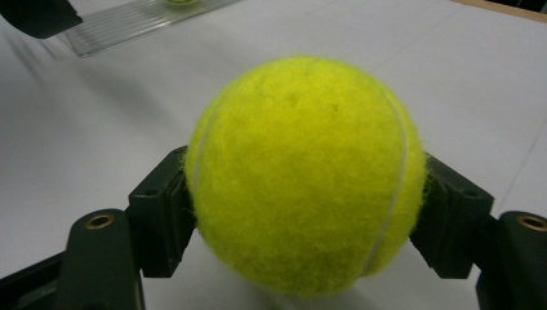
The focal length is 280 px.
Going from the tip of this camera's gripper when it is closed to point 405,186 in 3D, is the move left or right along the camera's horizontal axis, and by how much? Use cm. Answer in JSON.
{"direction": "right", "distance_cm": 2.2}

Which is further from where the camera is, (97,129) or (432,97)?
(432,97)

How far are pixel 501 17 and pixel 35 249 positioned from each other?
17.91 inches

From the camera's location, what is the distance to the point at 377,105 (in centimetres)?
6.5

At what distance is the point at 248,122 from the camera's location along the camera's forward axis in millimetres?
66

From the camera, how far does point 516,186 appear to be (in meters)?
0.16

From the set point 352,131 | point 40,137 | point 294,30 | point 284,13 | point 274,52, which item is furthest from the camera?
point 284,13

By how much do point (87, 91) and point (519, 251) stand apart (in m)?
0.26

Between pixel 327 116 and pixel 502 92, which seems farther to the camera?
pixel 502 92

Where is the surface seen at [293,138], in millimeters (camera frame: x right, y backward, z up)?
(5, -62, 3)

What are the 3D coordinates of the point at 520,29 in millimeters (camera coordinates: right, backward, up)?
(258, -291, 131)

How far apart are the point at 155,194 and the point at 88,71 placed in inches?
9.02

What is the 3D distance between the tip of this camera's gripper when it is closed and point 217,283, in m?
0.06

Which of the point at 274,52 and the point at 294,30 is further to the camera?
the point at 294,30

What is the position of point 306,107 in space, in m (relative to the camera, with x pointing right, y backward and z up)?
(0.008, -0.063, 0.011)

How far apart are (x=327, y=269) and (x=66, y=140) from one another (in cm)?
19.1

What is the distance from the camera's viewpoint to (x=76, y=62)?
0.813 ft

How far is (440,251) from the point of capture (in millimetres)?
72

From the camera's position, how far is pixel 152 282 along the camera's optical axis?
0.12 meters

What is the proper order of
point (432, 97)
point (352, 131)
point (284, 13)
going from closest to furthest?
1. point (352, 131)
2. point (432, 97)
3. point (284, 13)

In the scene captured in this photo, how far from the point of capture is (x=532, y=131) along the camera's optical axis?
18.7 centimetres

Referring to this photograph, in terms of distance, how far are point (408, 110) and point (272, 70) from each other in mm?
164

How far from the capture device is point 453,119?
0.20 m

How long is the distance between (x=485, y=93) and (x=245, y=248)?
0.24 m

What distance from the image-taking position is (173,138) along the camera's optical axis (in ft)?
0.60

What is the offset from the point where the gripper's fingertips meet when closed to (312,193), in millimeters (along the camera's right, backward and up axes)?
(0, 51, -2)

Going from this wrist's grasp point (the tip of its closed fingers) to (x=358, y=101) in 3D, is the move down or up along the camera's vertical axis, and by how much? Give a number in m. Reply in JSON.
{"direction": "up", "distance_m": 0.019}
